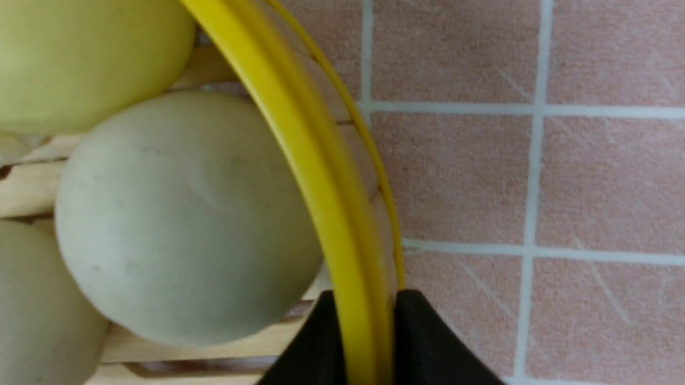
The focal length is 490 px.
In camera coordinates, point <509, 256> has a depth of 142 mm.
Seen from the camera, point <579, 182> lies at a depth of 136 mm.
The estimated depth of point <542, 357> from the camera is 144 mm.
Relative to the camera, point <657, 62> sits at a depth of 130 mm.
